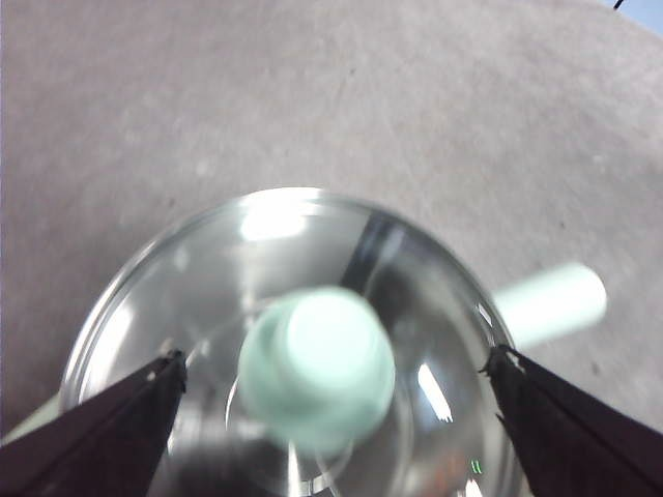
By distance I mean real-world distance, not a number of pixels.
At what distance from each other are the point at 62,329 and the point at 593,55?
1.980 feet

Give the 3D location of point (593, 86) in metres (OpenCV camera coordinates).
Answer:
(0.281, -0.180, 0.523)

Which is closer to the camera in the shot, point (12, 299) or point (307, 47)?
point (12, 299)

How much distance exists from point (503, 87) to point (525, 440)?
18.28 inches

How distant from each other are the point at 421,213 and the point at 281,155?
5.03 inches

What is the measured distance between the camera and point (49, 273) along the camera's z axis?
1.032 ft

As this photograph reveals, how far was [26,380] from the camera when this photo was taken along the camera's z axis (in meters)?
0.28

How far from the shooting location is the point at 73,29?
1.405 ft

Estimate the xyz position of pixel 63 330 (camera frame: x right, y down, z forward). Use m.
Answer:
(-0.174, 0.052, 0.298)

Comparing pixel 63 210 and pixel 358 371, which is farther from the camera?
pixel 63 210

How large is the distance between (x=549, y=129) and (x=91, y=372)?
460 millimetres

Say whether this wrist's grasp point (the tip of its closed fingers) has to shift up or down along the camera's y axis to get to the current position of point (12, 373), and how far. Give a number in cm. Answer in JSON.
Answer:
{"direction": "down", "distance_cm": 4.5}

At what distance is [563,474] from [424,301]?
0.349 feet

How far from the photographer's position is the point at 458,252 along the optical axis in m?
0.38

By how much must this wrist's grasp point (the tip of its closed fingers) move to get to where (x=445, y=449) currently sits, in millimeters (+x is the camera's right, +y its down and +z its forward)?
(38, 43, 48)

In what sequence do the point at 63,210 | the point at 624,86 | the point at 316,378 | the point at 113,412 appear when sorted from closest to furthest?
the point at 113,412
the point at 316,378
the point at 63,210
the point at 624,86

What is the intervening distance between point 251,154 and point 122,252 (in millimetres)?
128

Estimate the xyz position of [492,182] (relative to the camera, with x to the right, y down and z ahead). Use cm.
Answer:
(13.8, -6.0, 42.5)

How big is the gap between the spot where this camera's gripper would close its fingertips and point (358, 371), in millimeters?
7

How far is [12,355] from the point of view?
286 mm

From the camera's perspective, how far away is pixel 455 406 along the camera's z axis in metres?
0.18

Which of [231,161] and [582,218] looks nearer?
[231,161]

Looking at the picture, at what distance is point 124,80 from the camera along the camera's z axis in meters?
0.41

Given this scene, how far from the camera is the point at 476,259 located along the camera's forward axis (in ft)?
1.25

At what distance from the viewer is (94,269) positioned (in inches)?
12.63

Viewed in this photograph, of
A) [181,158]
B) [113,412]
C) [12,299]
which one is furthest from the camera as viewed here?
[181,158]

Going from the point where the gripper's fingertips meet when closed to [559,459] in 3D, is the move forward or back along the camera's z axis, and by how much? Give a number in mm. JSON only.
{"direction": "back", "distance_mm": 33}
